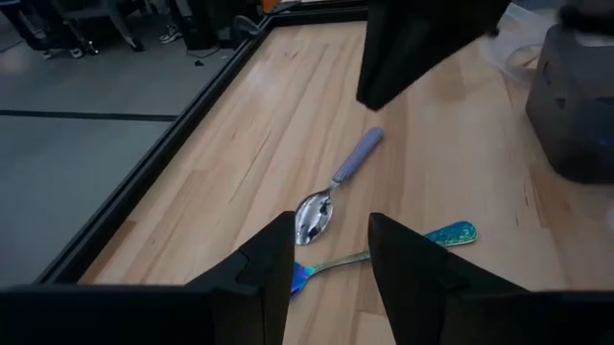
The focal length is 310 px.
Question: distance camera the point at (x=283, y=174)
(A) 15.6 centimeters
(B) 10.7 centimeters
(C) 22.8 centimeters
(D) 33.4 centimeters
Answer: D

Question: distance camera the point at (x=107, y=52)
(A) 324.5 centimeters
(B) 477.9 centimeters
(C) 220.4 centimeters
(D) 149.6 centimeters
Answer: A

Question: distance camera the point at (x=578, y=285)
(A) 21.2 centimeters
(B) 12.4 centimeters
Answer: A

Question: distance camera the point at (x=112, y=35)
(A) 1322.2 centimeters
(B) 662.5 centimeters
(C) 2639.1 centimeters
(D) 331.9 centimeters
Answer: D

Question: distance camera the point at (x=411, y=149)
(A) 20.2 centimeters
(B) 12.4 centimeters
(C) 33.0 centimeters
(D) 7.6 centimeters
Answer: C

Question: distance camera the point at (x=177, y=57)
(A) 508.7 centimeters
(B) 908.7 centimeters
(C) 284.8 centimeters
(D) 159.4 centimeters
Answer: C

